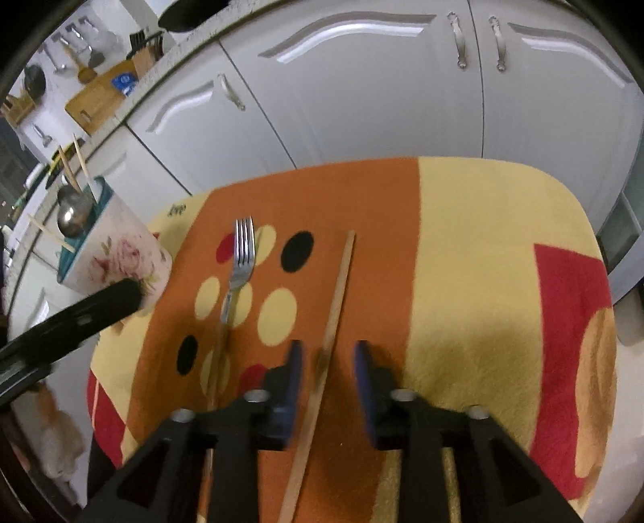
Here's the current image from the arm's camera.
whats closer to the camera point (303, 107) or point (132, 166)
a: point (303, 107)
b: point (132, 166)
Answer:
a
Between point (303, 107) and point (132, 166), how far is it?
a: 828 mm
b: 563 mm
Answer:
b
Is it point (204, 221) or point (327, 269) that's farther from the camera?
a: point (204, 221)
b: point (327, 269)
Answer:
a
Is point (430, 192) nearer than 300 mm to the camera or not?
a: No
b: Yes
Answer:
b
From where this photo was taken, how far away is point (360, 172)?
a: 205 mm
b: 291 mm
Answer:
a
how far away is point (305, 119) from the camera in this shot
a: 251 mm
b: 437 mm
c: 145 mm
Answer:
b
